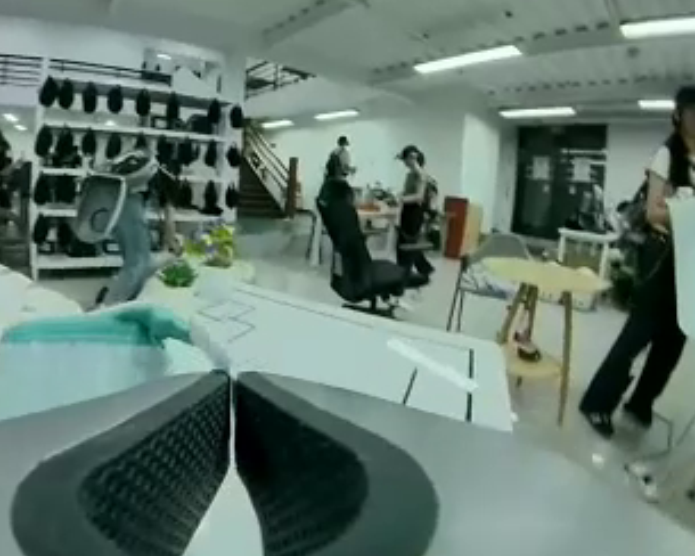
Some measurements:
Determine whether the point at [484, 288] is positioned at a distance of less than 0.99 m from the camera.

No.

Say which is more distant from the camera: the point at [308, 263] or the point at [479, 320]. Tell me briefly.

The farther one is the point at [308, 263].

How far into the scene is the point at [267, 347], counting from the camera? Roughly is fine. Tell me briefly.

0.5 m, roughly.

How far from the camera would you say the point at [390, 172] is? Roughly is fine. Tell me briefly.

About 4.8 m.

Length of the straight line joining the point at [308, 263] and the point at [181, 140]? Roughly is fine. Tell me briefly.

Best guess: 2.2 m.

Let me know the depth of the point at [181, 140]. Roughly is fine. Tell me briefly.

The point at [181, 140] sits about 2.8 m away.

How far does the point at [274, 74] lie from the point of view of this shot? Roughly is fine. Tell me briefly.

About 4.5 m from the camera.

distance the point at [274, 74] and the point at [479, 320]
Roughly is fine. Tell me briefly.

About 4.3 m.

